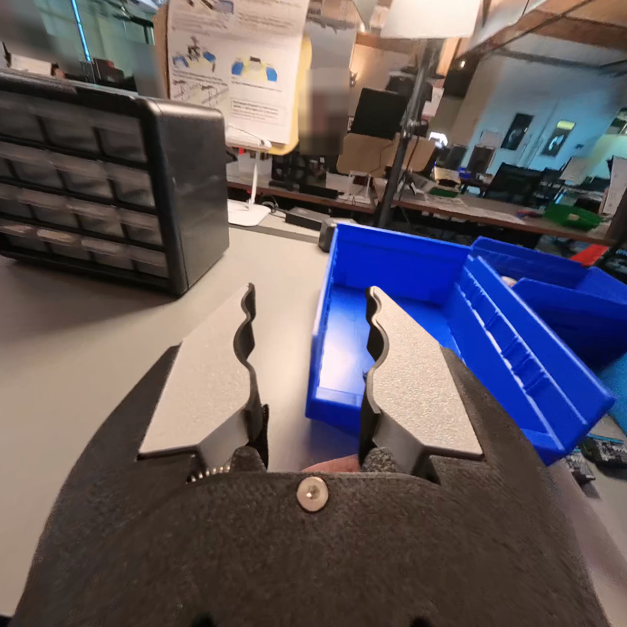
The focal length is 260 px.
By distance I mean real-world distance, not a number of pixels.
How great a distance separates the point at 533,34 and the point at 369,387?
7.61 m

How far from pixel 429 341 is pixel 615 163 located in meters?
3.09

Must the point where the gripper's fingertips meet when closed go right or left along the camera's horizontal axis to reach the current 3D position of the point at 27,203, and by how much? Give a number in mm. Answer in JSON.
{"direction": "left", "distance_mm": 340}

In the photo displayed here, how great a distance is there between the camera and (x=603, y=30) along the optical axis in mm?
4219

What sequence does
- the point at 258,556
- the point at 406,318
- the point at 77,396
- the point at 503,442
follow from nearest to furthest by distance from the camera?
the point at 258,556 < the point at 503,442 < the point at 406,318 < the point at 77,396

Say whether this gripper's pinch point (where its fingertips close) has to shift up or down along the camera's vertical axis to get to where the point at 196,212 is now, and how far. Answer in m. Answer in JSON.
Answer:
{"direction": "up", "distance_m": 0.117}

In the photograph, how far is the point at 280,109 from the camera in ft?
1.89

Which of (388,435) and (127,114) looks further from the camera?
(127,114)

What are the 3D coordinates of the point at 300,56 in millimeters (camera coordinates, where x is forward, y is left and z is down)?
(540, 26, -528)

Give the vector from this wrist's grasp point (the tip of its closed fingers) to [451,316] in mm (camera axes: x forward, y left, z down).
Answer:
(256, -216, 19)

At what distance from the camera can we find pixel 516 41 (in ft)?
15.35

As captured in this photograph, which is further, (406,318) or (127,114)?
(127,114)

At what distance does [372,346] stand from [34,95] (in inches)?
15.00

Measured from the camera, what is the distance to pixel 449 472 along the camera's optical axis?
0.06m

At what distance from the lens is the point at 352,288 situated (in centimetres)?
45.4

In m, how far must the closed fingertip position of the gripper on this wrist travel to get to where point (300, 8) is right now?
0.70

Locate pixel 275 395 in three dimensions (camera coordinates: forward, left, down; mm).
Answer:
(261, 37, 81)

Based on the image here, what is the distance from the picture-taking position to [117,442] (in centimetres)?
6.2

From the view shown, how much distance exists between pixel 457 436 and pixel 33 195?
0.47 meters

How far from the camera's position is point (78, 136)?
267mm

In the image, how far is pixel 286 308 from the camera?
38.0 cm

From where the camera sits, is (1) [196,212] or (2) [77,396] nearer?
(2) [77,396]

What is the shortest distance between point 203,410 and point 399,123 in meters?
1.94

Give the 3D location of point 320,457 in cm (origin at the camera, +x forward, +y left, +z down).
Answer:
(22.0, -0.6, 12.1)

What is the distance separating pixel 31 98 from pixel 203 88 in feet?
1.46

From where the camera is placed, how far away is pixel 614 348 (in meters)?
0.51

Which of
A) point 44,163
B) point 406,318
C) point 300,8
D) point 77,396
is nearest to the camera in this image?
point 406,318
